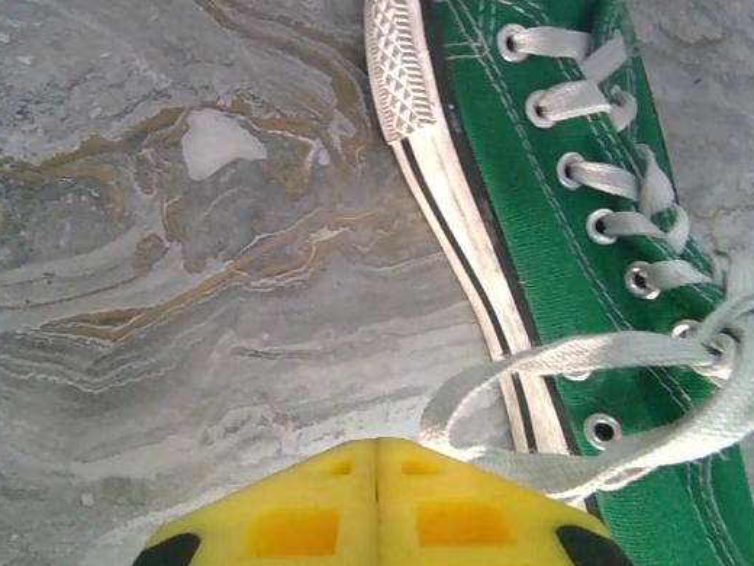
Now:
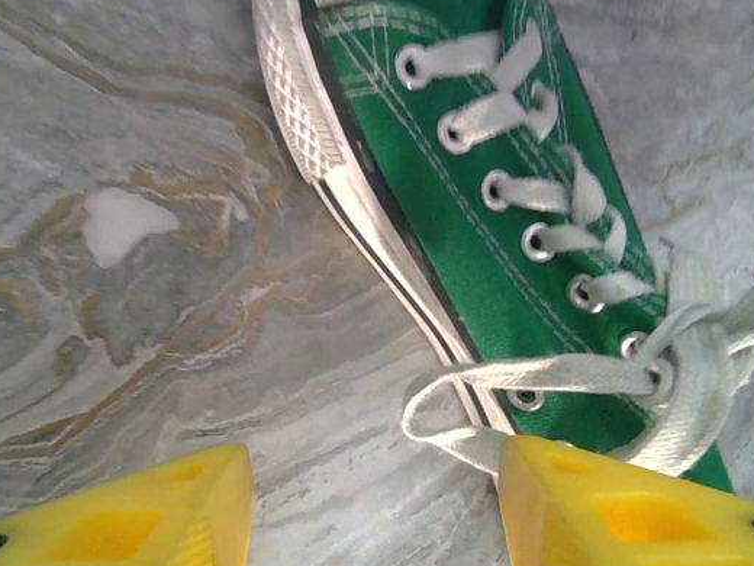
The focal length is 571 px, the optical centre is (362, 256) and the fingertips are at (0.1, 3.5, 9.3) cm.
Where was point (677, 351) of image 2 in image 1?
[738, 329]
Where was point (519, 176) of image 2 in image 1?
[594, 161]
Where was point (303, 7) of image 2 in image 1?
out of view
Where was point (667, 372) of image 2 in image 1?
[729, 344]
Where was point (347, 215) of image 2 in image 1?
[423, 176]
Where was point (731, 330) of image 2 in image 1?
out of view
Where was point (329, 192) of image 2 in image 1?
[410, 152]
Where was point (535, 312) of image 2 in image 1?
[592, 291]
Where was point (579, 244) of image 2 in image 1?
[643, 230]
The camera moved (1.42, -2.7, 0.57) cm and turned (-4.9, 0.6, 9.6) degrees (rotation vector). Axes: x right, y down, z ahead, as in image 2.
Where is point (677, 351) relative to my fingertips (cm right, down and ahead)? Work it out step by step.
In image 1: (738, 329)
Lens distortion: small
Corrected for the turn = (738, 329) rotated by (4.9, -0.6, -9.6) degrees = (731, 217)
Shift in y = 217 − 351 = -134 px
Pixels from centre = 217 − 256 = -39 px
Depth = (focal length × move down − pixels from centre × move ahead) / shift = (571 × (-2.7) − (-39) × 0.57) / (-134) = (-1541.7 − (-22.23)) / (-134) = -1519.47 / (-134) = 11.3 cm
Right of the camera = (x − centre x) × depth / focal length = (677 − 362) × 11.3 / 571 = 6.2 cm
Down from the camera = (y − centre y) × depth / focal length = (351 − 256) × 11.3 / 571 = 1.9 cm
Offset = (right, down, depth) − fingertips = (6.2, 1.9, 11.3) − (0.1, 3.5, 9.3) = (6.1, -1.6, 2.0) cm
Between the fingers? no
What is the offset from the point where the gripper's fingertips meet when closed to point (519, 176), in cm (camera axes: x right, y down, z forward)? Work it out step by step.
In image 1: (594, 161)
Lens distortion: small
Corrected for the turn = (594, 161) rotated by (4.9, -0.6, -9.6) degrees = (568, 73)
Shift in y = 73 − 176 = -103 px
Pixels from centre = 73 − 256 = -183 px
Depth = (focal length × move down − pixels from centre × move ahead) / shift = (571 × (-2.7) − (-183) × 0.57) / (-103) = (-1541.7 − (-104.31)) / (-103) = -1437.39 / (-103) = 14.0 cm
Right of the camera = (x − centre x) × depth / focal length = (519 − 362) × 14.0 / 571 = 3.8 cm
Down from the camera = (y − centre y) × depth / focal length = (176 − 256) × 14.0 / 571 = -2.0 cm
Offset = (right, down, depth) − fingertips = (3.8, -2.0, 14.0) − (0.1, 3.5, 9.3) = (3.7, -5.5, 4.7) cm
Between the fingers? no
